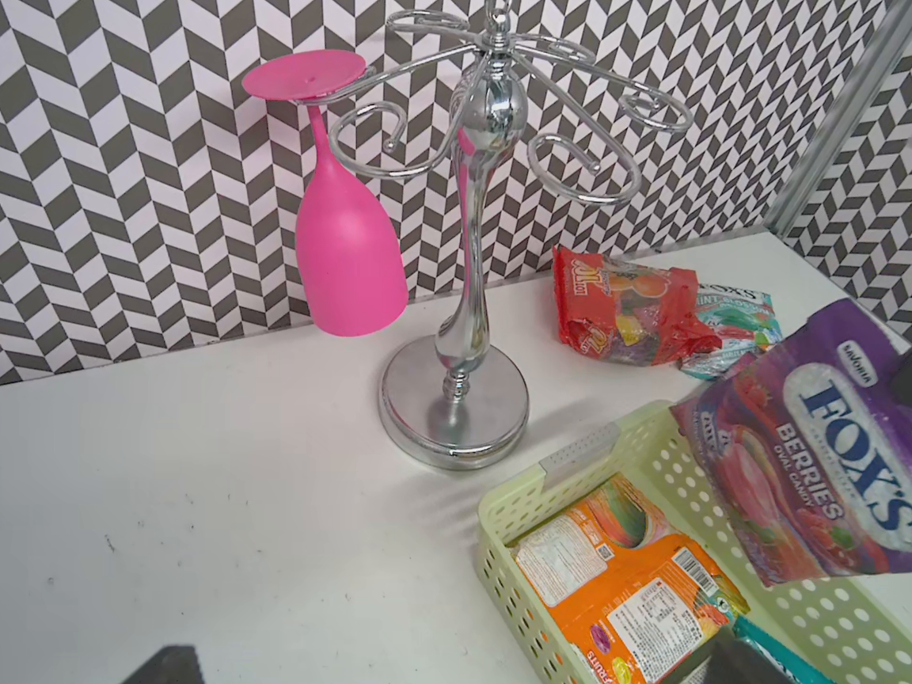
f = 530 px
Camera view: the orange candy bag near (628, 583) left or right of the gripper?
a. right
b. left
a. right
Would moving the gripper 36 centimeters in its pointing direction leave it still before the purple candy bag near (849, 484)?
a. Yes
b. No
b. No
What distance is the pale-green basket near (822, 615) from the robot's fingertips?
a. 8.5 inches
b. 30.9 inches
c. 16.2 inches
c. 16.2 inches
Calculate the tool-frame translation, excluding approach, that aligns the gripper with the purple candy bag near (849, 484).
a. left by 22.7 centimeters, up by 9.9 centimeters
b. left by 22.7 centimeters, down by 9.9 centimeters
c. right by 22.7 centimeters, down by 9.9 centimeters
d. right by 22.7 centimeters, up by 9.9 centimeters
c. right by 22.7 centimeters, down by 9.9 centimeters
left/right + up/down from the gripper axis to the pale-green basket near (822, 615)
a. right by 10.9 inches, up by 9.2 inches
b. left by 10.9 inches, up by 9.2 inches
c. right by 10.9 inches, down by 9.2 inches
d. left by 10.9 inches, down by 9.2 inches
c. right by 10.9 inches, down by 9.2 inches
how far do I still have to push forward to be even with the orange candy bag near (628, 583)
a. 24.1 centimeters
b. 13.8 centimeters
a. 24.1 centimeters
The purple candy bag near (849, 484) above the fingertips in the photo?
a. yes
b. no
a. yes
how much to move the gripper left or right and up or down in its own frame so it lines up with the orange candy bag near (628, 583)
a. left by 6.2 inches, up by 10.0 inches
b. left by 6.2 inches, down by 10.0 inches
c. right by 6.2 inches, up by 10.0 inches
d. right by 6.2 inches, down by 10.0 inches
d. right by 6.2 inches, down by 10.0 inches
